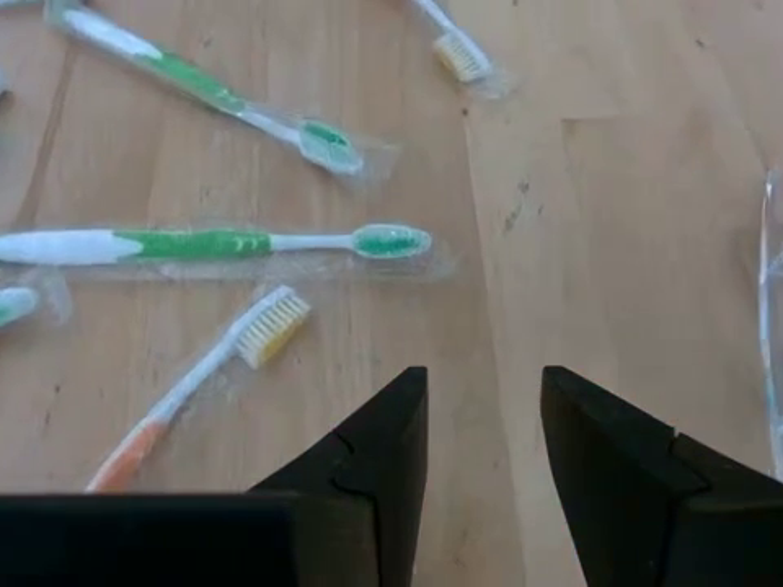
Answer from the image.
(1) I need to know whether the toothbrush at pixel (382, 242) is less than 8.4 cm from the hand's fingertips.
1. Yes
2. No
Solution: 2.
